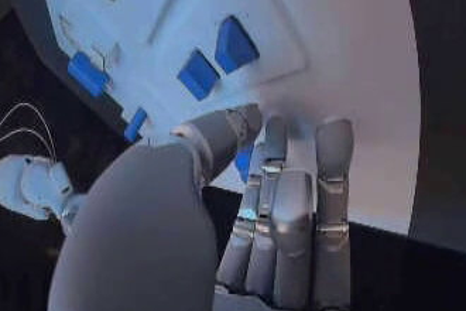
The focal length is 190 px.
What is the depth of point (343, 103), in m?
0.086
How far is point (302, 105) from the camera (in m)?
0.107
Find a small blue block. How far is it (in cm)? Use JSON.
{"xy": [235, 47], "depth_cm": 8.1}
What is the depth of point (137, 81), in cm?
20.4
